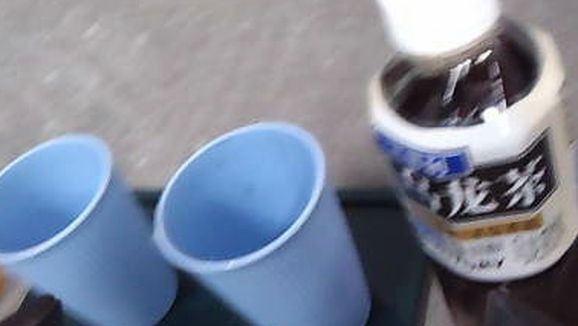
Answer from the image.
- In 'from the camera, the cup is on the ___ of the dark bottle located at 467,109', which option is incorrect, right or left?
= right
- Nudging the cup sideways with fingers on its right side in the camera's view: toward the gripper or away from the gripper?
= away from the gripper
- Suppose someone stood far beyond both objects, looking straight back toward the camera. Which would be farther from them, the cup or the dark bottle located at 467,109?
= the dark bottle
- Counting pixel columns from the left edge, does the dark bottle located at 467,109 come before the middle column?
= no
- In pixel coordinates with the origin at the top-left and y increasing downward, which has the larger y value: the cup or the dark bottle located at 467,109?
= the cup
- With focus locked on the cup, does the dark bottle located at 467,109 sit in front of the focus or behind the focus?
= in front of the focus
